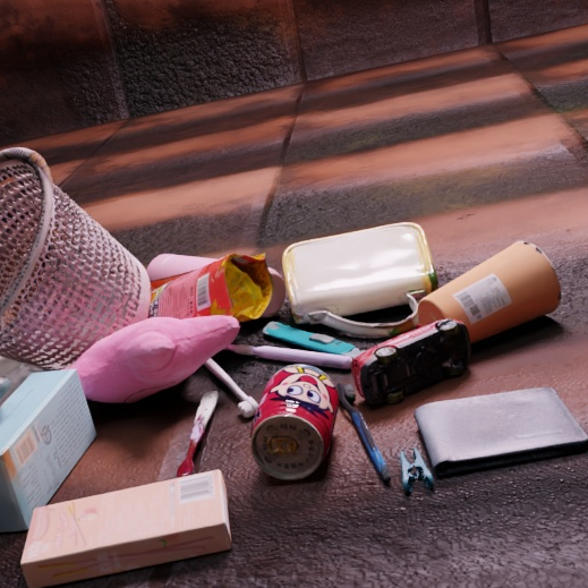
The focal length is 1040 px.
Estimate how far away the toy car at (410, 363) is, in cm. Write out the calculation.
Edge pixels: (355, 387), (469, 338)
Actual size: about 11.3 cm
Apparent size = sqrt((469 - 355)^2 + (387 - 338)^2) = 124 px
Distance = focal length * actual size / apparent size = 1040 * 11.3 / 124 = 94.8 cm
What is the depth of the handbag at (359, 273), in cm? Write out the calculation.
Edge pixels: (283, 278), (437, 279)
Actual size: about 16.9 cm
Apparent size = sqrt((437 - 283)^2 + (279 - 278)^2) = 154 px
Distance = focal length * actual size / apparent size = 1040 * 16.9 / 154 = 114.1 cm
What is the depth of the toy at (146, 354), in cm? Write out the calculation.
Edge pixels: (82, 386), (238, 322)
Actual size: about 17.1 cm
Apparent size = sqrt((238 - 82)^2 + (386 - 322)^2) = 169 px
Distance = focal length * actual size / apparent size = 1040 * 17.1 / 169 = 105.2 cm
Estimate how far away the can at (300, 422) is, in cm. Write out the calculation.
Edge pixels: (293, 364), (293, 481)
Actual size: about 9.8 cm
Apparent size = 481 - 364 = 117 px
Distance = focal length * actual size / apparent size = 1040 * 9.8 / 117 = 87.1 cm
